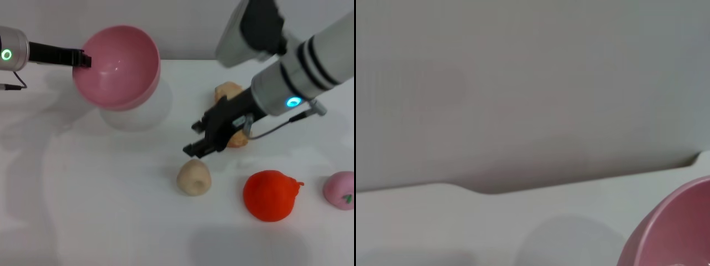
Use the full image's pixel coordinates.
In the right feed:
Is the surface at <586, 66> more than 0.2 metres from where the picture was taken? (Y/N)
Y.
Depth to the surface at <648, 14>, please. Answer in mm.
284 millimetres.
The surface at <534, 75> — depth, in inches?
11.4 inches.
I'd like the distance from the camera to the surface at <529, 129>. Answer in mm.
342 millimetres.
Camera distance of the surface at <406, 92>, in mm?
259 millimetres.
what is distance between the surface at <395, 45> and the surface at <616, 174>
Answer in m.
0.348 metres.
